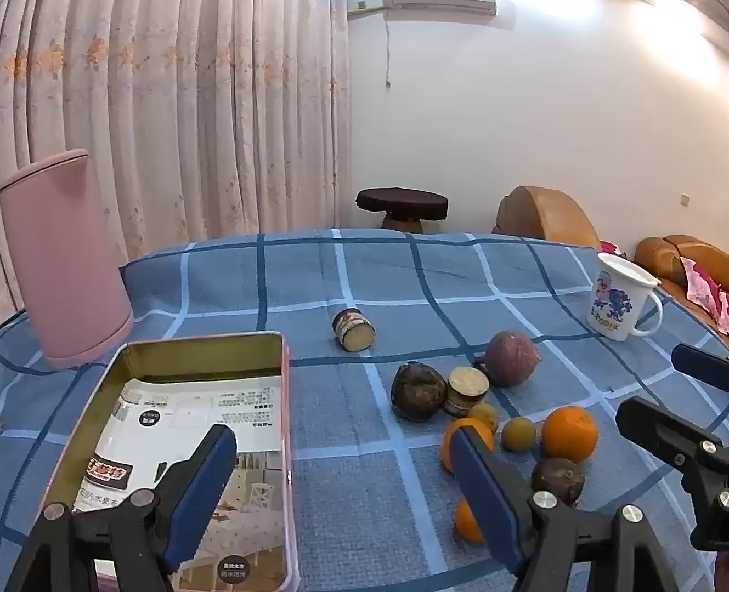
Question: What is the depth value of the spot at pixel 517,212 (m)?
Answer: 1.624 meters

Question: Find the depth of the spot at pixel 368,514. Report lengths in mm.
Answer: 169 millimeters

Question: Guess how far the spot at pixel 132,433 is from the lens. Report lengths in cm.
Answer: 19.8 centimeters

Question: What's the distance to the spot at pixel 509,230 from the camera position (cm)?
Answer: 180.1 centimeters

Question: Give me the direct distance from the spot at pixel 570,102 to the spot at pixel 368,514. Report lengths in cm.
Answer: 295.1 centimeters

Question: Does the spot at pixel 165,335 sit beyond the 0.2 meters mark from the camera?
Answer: Yes

